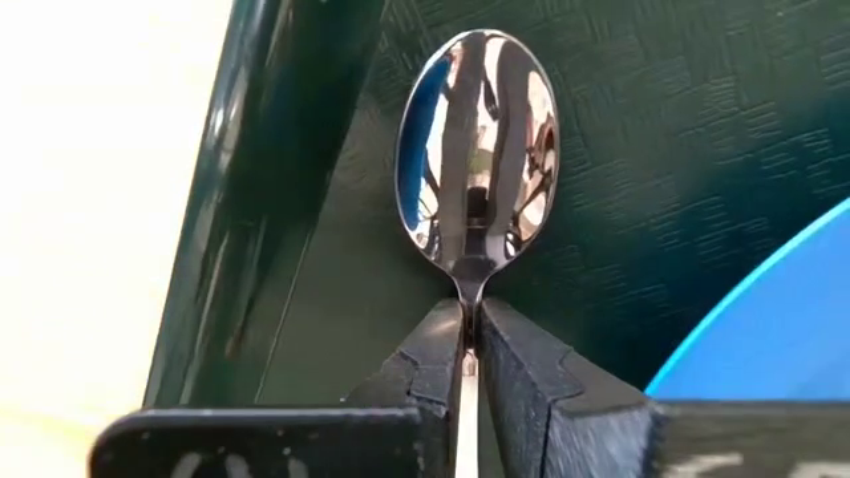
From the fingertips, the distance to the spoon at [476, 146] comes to 4.1cm.
